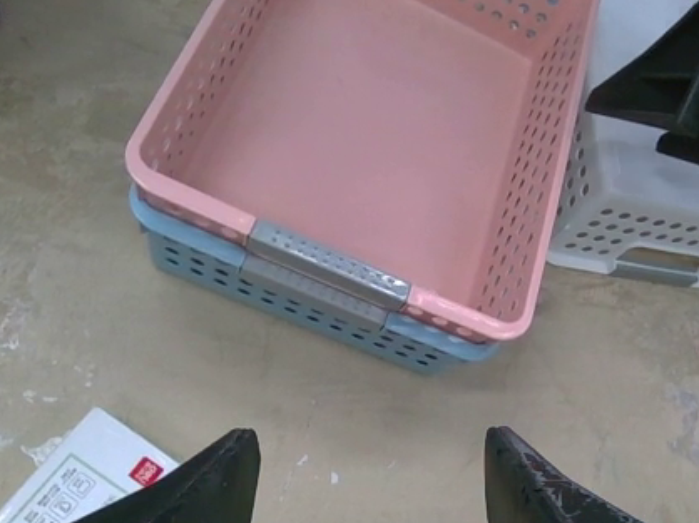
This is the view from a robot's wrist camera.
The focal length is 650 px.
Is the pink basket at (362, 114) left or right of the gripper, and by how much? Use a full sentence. To line the gripper up with the pink basket at (362, 114), it needs to move 20 mm left.
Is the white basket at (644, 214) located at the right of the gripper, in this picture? Yep
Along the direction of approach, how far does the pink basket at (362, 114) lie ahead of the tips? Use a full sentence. The gripper's remaining advance to be level with the pink basket at (362, 114) is 332 mm.
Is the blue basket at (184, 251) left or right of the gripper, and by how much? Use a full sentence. The side offset from the fingertips to the blue basket at (184, 251) works out to 107 mm left.
